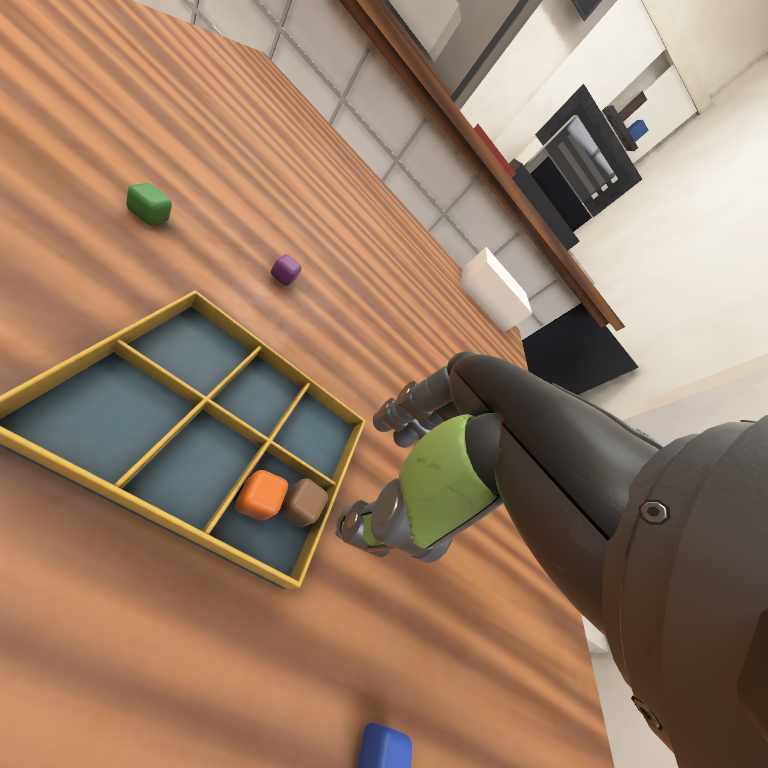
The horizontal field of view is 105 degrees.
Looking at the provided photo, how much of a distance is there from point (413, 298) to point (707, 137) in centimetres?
317.5

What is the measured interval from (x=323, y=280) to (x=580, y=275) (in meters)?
0.987

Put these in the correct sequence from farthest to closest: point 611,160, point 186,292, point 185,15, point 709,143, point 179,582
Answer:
point 709,143
point 611,160
point 185,15
point 186,292
point 179,582

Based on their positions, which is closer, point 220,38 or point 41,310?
point 41,310

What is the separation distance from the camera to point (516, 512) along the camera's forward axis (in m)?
0.069

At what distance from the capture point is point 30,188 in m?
0.226

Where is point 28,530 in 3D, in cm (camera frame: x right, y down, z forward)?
(-17.6, 7.3, 14.7)

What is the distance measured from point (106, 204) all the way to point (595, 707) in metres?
0.730

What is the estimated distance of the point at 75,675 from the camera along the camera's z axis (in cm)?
13.5

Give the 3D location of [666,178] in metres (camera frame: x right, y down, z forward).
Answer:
(2.095, -1.524, 2.191)

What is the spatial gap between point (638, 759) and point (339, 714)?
3.601 feet

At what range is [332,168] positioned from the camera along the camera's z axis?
25.63 inches

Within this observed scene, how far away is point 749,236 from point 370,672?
2.262m

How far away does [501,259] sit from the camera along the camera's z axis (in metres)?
1.136

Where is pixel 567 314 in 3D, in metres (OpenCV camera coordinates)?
(0.796, -0.302, 1.282)

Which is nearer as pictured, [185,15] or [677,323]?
[185,15]

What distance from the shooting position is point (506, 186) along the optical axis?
906 mm

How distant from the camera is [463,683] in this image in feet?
0.833

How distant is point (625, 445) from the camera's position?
0.062m

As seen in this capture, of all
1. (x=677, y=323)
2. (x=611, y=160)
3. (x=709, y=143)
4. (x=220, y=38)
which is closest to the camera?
(x=220, y=38)

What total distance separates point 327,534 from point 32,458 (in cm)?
18.3

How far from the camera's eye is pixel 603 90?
8.003ft

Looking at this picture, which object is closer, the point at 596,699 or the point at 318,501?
the point at 318,501
